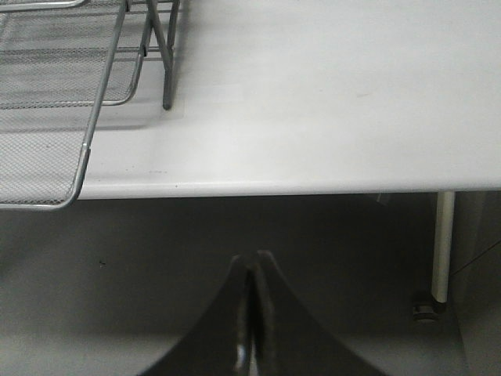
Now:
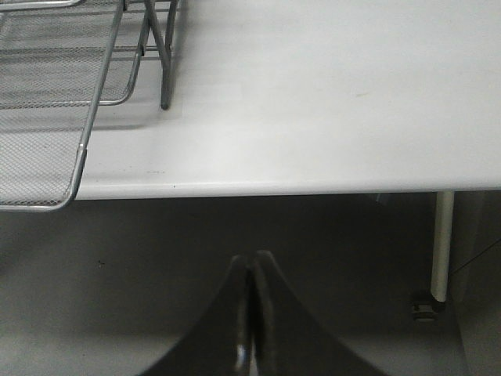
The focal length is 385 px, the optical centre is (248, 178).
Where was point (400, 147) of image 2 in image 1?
[401, 148]
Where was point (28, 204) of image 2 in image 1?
[31, 203]
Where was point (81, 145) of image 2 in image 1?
[85, 144]
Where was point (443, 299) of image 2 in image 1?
[444, 300]
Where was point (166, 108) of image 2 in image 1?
[168, 108]
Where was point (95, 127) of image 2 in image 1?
[98, 127]
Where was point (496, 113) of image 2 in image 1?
[497, 114]
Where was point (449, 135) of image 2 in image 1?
[450, 135]
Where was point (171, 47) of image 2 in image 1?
[173, 48]
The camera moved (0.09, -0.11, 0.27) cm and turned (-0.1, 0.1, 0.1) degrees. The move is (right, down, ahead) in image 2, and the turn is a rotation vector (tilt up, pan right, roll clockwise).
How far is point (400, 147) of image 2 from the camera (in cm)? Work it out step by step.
Same point in image 1: (401, 148)
Lens distortion: small
Without the rotation = (401, 148) rotated by (0.1, -0.1, -0.1) degrees = (400, 147)
Parallax in x = 400 - 400 = 0 px, too small to triangulate
Estimated depth ≈ 43.5 cm
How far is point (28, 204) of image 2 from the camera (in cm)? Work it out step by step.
Same point in image 1: (31, 203)
Lens distortion: small
Without the rotation = (31, 203) rotated by (0.1, -0.1, -0.1) degrees = (30, 203)
Parallax in x = 30 - 28 = 2 px, too small to triangulate
Estimated depth ≈ 34.7 cm
